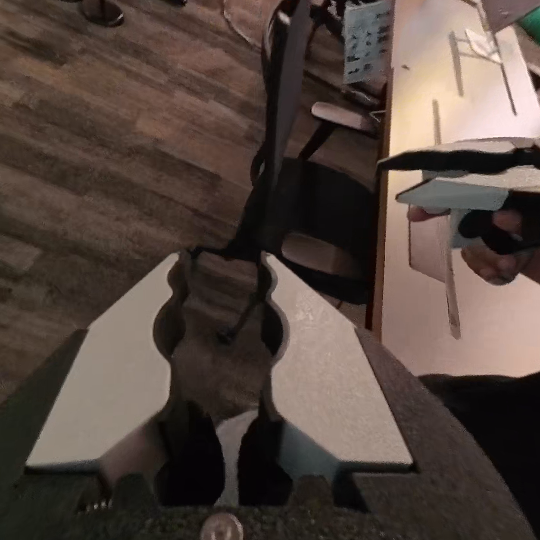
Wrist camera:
Q: Could you check if the surface at 54,334 is closer to the camera than 160 cm? (Y/N)
A: Y
Q: Tell me the distance from the viewpoint to the surface at 73,27. Use cm. Roughly is fine. Number only.
A: 195
Q: Please report the distance between the lens and the surface at 519,502. Use cm. Roughly is fine. Number only.
A: 23
Q: How far is the surface at 145,132 located from the surface at 519,502 in cm? Roughly is fine. Number only.
A: 190
Q: how far is the surface at 282,138 from the surface at 73,27 in real life
Use cm. Roughly is fine. Number only.
A: 190
Q: how far away is the surface at 282,138 from the camera in this shot
Use cm. Roughly is fine. Number only.
A: 88
Q: Who's farther from the camera here, the surface at 202,349 or the surface at 240,11?
A: surface at 240,11
Q: What distance separates the surface at 145,132 from the camera in cm? Roughly is fine. Number only.
A: 174
